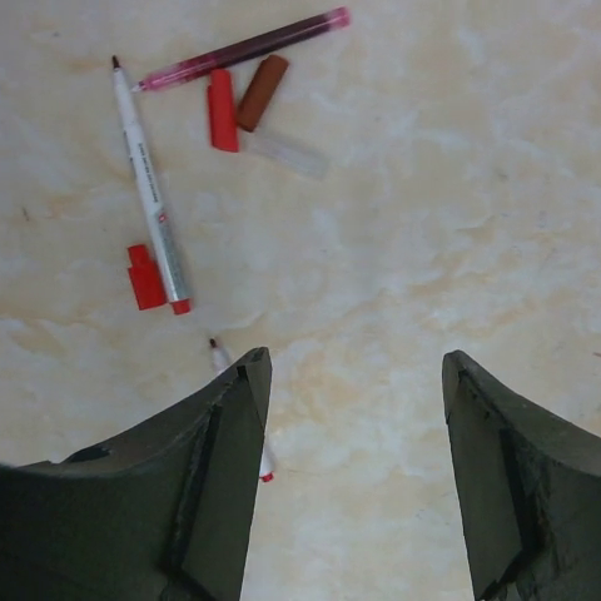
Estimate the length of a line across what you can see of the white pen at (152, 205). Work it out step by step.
Actual size ≈ 13.2 cm
Edges: (112, 60), (182, 311)
Apparent size = √((182 - 112)² + (311 - 60)²) = 261 px
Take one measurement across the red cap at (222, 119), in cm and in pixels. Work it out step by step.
Actual size ≈ 4.1 cm
Edges: (218, 69), (225, 150)
Apparent size = √((225 - 218)² + (150 - 69)²) = 81 px
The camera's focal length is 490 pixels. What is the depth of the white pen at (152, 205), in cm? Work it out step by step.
Depth = focal length · actual size / apparent size = 490 · 13.2 / 261 = 24.8 cm
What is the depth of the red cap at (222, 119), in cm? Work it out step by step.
Depth = focal length · actual size / apparent size = 490 · 4.1 / 81 = 24.8 cm
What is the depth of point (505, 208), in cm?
29.5
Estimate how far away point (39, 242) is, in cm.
25.2
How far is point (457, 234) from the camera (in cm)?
29.1
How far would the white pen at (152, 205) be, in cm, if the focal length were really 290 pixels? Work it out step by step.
Depth = focal length · actual size / apparent size = 290 · 13.2 / 261 = 14.7 cm
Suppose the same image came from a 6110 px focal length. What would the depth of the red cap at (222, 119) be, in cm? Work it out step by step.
Depth = focal length · actual size / apparent size = 6110 · 4.1 / 81 = 309.3 cm
